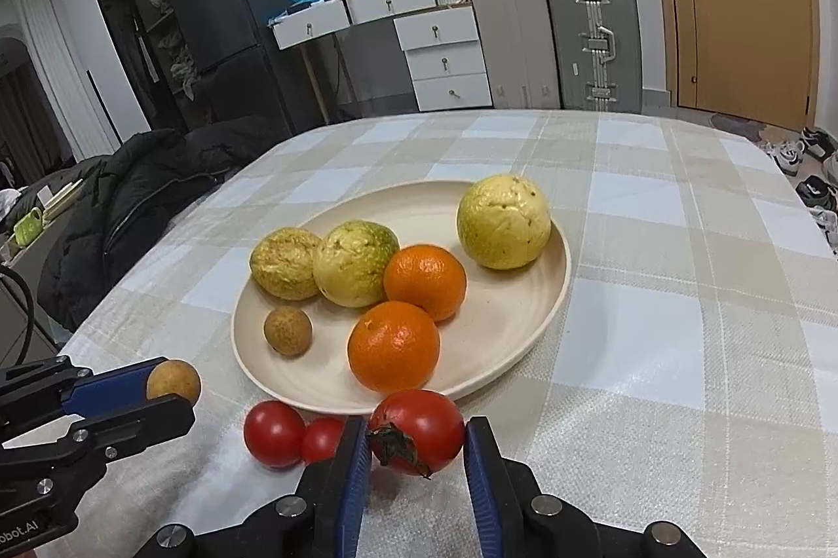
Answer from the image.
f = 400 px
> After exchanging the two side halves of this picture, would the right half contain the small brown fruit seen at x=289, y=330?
Yes.
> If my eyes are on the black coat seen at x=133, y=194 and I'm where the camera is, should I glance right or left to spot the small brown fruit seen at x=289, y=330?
Right.
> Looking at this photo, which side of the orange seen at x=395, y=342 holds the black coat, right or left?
Left.
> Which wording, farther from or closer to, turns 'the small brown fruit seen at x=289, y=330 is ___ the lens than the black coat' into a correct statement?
Closer to.
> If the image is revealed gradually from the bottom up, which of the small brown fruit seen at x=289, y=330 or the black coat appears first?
The small brown fruit.
